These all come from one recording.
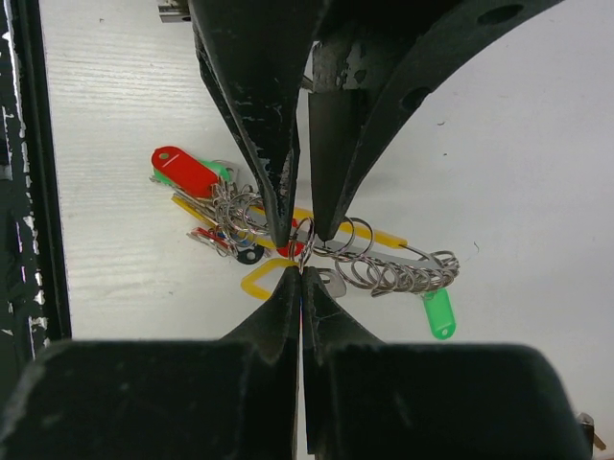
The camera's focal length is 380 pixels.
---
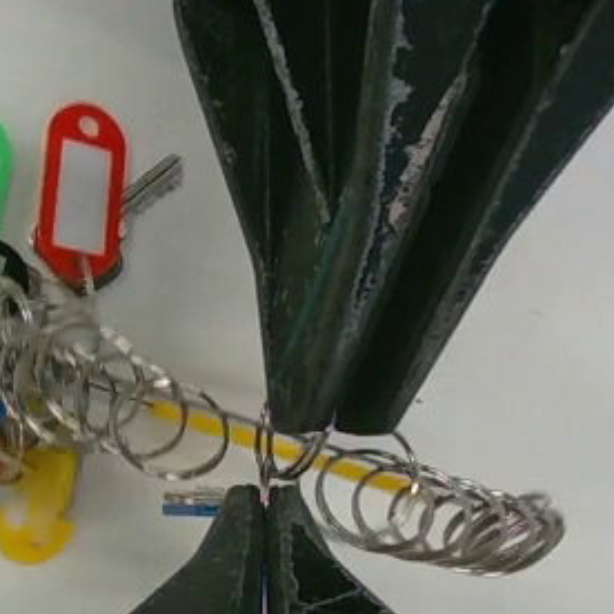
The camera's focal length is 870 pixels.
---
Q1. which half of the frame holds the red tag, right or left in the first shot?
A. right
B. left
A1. B. left

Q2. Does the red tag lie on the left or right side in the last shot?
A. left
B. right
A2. A. left

